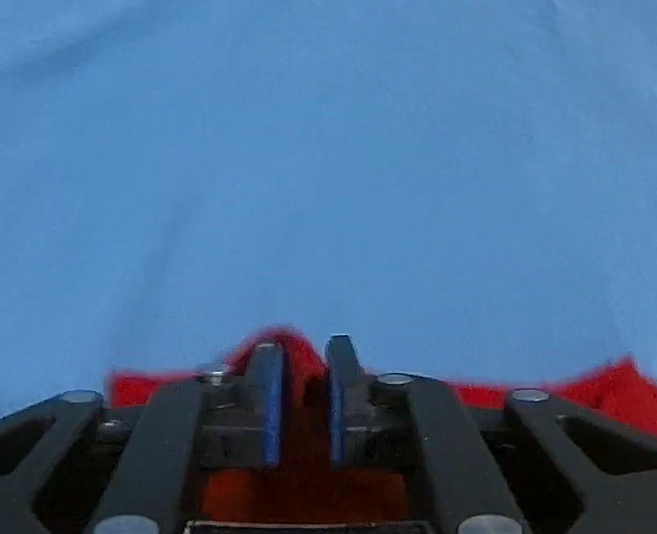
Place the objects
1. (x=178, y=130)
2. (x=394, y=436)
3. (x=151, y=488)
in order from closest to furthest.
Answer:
(x=151, y=488), (x=394, y=436), (x=178, y=130)

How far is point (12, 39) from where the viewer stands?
0.195 meters

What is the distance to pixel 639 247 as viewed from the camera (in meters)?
0.320

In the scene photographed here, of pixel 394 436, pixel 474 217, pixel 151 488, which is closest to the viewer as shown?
pixel 151 488

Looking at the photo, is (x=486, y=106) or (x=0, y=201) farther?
(x=486, y=106)

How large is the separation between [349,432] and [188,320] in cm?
8.9

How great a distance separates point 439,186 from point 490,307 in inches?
2.29

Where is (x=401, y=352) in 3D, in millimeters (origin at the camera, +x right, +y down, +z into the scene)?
(25, 30, 209)

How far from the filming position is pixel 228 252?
19.7cm

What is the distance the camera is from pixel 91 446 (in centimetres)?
8.7

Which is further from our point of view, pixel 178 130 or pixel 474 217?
pixel 474 217

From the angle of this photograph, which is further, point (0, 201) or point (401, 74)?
point (401, 74)

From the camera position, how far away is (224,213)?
204mm

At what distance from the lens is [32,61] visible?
0.639 ft

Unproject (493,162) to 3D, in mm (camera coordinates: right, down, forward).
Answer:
(81, -50, 291)

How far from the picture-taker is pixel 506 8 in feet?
1.316

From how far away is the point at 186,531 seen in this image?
0.064 meters

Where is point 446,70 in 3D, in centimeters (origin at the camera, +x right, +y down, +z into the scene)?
(6.4, -10.5, 31.5)

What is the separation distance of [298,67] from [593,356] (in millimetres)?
184

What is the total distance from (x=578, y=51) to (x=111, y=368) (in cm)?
41.1

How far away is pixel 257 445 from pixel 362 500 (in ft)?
0.178

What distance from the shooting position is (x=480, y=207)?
268 mm

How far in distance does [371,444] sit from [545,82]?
1.081ft
